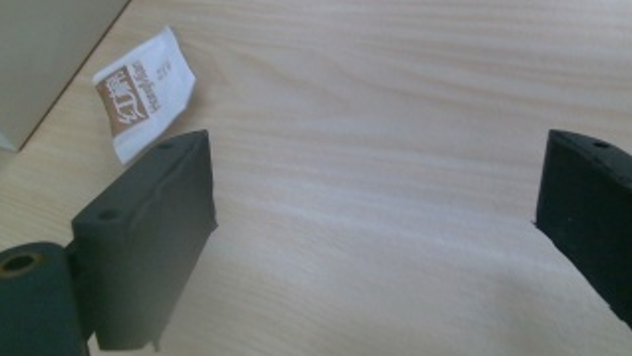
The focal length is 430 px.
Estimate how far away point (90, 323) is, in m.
0.068
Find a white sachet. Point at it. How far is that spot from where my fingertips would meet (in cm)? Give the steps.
Where the fingertips would meet: pixel (371, 160), depth ≈ 11.2 cm
White sachet: pixel (146, 82), depth ≈ 21.5 cm
Forward = object depth - fingertip depth = 21.5 - 11.2 = 10.3 cm
Right of the fingertips ≈ -10.4 cm
Down from the fingertips ≈ -3.1 cm
Straight-line distance = √(forward² + right² + down²) = √(10.3² + (-10.4)² + (-3.1)²) = 15.0 cm
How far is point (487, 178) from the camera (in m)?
0.157
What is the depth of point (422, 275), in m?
0.145
